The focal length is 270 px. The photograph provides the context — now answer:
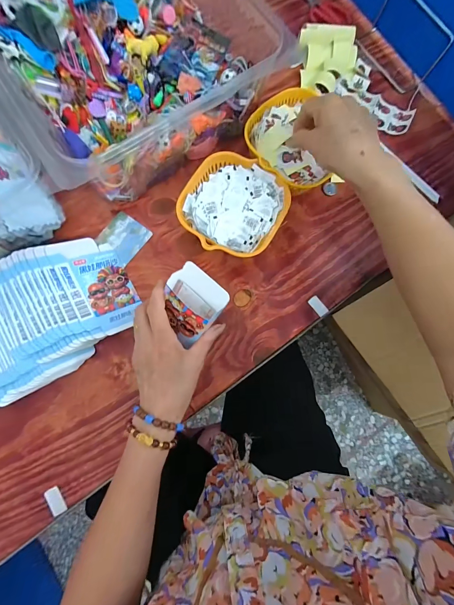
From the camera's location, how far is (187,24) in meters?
0.40

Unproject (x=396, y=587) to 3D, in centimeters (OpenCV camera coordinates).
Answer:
(11.1, 18.6, 17.5)

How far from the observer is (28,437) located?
34.9 centimetres

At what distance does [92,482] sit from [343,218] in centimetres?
53.0

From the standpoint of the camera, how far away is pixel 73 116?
1.161 feet

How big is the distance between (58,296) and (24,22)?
1.062ft

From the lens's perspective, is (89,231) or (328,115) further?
(89,231)

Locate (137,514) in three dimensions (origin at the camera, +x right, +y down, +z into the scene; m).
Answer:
(-0.090, 0.213, 0.269)

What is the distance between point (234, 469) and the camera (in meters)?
0.37

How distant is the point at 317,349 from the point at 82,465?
2.821 feet

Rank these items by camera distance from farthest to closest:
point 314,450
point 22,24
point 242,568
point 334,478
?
point 314,450, point 22,24, point 334,478, point 242,568

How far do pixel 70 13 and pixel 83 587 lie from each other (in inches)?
25.27

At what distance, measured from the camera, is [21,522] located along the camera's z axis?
33.0 cm

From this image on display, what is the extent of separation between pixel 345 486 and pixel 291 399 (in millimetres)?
238

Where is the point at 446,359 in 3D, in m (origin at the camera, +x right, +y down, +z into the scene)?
(0.221, 0.057, 0.270)

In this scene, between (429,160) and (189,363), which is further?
(429,160)

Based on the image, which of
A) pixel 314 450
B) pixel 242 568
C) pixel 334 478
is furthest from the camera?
pixel 314 450

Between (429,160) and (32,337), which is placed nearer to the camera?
(32,337)

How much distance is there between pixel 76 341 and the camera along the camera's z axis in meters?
0.35

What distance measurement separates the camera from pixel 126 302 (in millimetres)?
383

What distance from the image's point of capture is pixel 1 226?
329 millimetres

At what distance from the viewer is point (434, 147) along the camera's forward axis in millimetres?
479

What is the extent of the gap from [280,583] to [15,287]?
42.3cm
